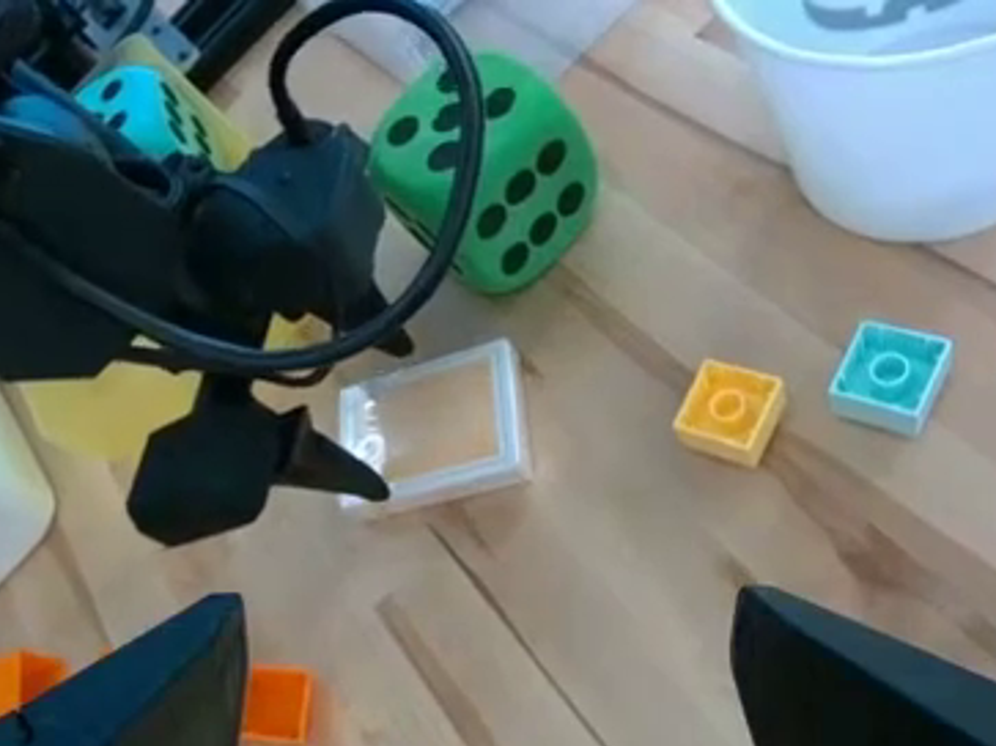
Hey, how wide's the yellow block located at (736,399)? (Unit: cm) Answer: 3.6 cm
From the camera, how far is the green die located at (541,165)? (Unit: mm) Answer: 391 mm
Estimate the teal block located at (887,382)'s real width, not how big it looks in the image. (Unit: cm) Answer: 3.4 cm
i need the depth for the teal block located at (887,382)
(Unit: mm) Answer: 323 mm
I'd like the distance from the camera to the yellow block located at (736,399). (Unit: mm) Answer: 348 mm
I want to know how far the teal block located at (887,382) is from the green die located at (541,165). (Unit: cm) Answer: 16.9 cm
